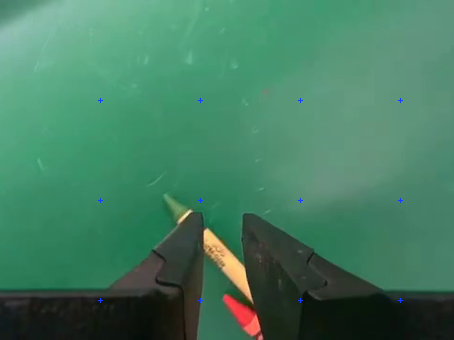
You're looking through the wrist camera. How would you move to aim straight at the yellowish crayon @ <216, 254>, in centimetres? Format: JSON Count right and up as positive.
{"right_cm": -0.1, "up_cm": -2.6}

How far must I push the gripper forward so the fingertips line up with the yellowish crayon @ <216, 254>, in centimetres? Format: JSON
{"answer_cm": 2.0}

